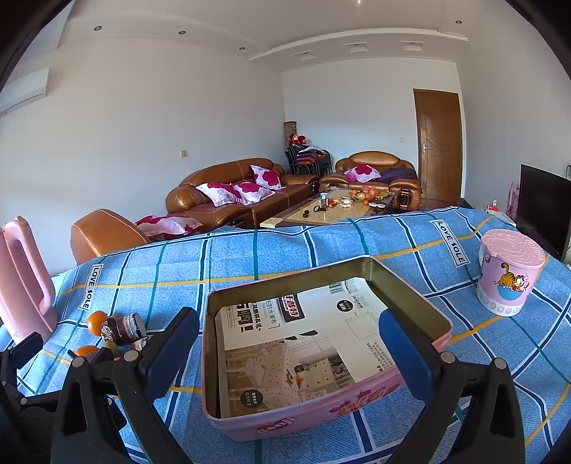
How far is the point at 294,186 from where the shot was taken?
314.0 cm

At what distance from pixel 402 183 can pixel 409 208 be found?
36.1 cm

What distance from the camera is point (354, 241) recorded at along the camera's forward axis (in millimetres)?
315

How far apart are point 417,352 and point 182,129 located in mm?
3005

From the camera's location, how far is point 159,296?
27.5cm

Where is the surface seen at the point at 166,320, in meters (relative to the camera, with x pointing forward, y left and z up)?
(0.249, 0.162, -0.100)

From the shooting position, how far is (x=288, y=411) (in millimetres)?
107

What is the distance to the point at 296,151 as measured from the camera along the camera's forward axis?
3809 mm

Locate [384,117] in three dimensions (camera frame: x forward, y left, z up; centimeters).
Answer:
(330.3, -179.7, 238.2)

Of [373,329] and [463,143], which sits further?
[463,143]

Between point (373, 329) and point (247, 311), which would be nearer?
point (373, 329)

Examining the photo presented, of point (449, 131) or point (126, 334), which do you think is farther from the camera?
point (449, 131)

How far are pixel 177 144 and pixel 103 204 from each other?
3.878ft

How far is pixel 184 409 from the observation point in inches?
5.47

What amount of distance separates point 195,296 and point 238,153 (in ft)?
10.963

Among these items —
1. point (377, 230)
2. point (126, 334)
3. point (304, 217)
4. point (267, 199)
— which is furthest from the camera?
point (267, 199)

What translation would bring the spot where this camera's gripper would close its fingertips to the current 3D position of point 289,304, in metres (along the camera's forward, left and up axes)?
(0.130, -0.001, -0.035)

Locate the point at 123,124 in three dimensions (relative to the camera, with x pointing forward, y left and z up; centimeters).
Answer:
(157.4, 175.2, 129.4)

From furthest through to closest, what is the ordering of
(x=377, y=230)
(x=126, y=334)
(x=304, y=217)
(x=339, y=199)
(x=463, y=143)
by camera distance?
(x=463, y=143), (x=339, y=199), (x=304, y=217), (x=377, y=230), (x=126, y=334)

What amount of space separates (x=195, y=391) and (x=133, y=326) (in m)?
0.120

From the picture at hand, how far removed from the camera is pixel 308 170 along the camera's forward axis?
3.798m

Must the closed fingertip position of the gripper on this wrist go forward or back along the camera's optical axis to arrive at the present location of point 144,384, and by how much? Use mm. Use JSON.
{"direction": "back", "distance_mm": 79}

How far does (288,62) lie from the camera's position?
318.2 centimetres

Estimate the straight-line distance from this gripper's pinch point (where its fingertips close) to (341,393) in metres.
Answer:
0.069

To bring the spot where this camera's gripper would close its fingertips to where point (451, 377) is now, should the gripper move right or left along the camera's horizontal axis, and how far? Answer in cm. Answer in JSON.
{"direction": "right", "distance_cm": 5.3}

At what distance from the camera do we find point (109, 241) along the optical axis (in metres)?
0.817

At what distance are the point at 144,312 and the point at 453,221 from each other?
53.8 cm
